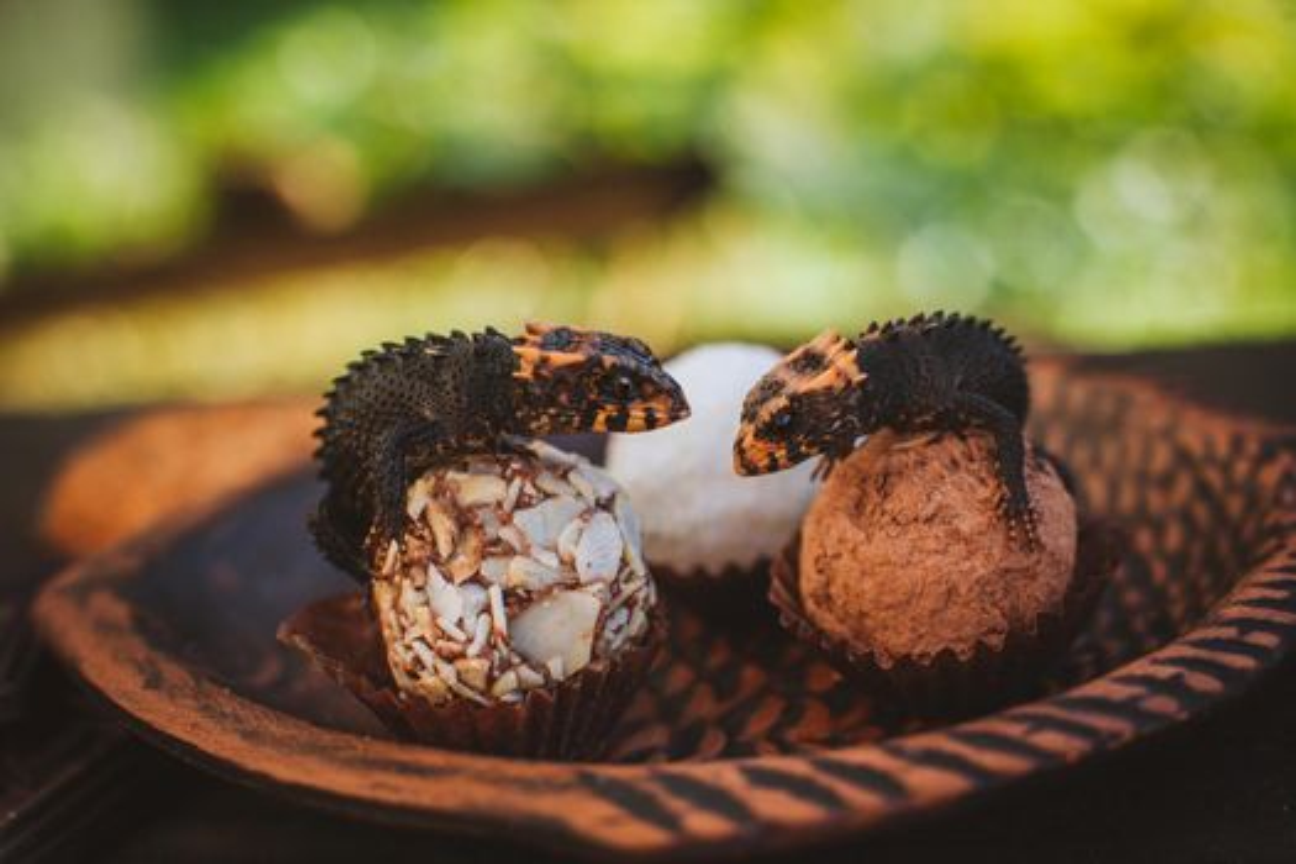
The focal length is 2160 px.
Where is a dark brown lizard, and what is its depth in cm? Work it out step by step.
Location: (467, 418)
Opposite edges: (324, 467), (645, 349)
Apparent size = √((645 - 324)² + (467 - 349)²) = 342 px
Real size ≈ 4.0 cm
Distance = focal length × real size / apparent size = 2160 × 4.0 / 342 = 25.3 cm
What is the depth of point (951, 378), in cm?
25.8
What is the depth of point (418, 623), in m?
0.247
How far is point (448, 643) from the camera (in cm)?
24.5
